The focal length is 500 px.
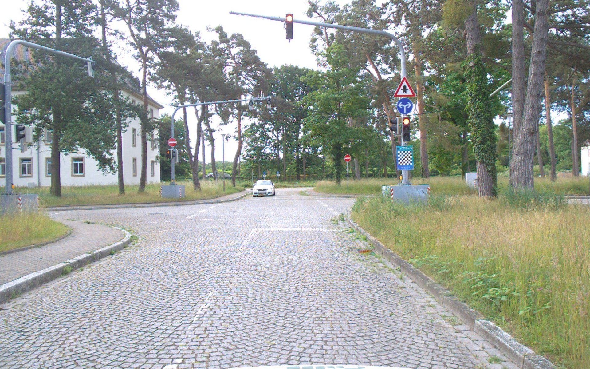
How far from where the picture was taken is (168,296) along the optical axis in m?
6.55

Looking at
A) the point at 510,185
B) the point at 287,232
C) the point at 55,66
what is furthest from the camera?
the point at 55,66

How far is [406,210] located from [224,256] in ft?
21.9

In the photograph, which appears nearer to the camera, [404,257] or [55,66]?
[404,257]

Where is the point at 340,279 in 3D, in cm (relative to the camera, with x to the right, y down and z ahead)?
(63, 144, 769)

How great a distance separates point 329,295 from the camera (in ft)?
21.4

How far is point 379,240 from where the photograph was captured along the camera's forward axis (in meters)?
11.6

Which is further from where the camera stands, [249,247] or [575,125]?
[575,125]

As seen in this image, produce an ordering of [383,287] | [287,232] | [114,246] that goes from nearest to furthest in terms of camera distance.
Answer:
[383,287], [114,246], [287,232]

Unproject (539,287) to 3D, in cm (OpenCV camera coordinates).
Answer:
(261, 110, 540)

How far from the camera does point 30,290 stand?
7603 millimetres

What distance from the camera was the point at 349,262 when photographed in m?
9.18

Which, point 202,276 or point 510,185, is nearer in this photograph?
point 202,276

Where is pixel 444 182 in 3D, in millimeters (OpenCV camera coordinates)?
(11025, 67, 37707)

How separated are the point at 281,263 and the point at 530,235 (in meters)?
4.08

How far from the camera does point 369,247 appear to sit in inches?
450

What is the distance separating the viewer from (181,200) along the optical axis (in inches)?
1357

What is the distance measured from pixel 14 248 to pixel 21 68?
24.3m

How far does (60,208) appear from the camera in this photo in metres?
29.0

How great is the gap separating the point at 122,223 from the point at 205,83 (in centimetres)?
2070

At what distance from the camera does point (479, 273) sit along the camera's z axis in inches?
237

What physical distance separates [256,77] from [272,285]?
2291 inches

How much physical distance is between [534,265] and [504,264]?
0.53m
